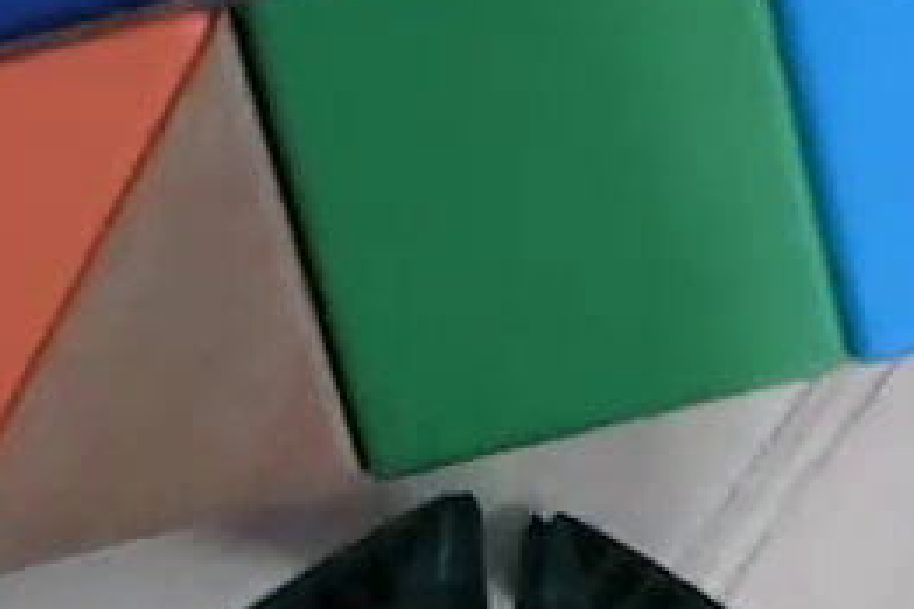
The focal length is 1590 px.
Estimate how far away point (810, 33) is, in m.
0.115
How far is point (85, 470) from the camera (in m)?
0.122
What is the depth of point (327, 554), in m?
0.118
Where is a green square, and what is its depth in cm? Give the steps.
Location: (534, 124)
Edges: (306, 239), (789, 119)
Apparent span = sqrt((789 - 306)^2 + (239 - 119)^2) = 498 px
Real span: about 3.6 cm
Distance = focal length * real span / apparent span = 1590 * 3.6 / 498 = 11.5 cm
